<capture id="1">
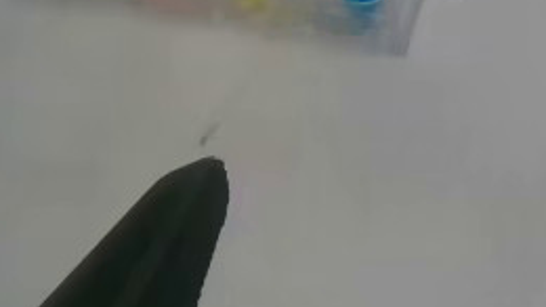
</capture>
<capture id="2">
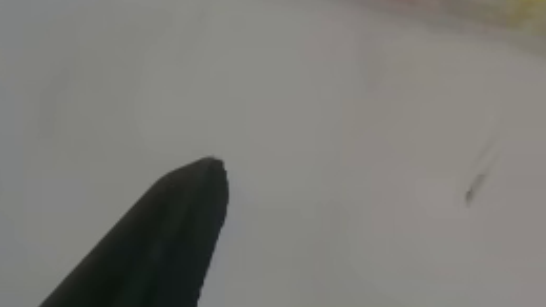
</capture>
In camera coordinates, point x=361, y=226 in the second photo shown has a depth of 30.7 centimetres.
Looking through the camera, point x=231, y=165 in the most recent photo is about 33.5 centimetres away.
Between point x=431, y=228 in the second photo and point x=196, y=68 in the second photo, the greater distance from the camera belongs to point x=196, y=68 in the second photo.
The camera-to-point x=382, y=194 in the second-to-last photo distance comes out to 36.8 centimetres.
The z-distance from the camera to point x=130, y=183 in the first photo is 41.5 centimetres.
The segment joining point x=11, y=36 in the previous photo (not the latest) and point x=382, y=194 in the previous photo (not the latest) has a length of 28.1 centimetres.
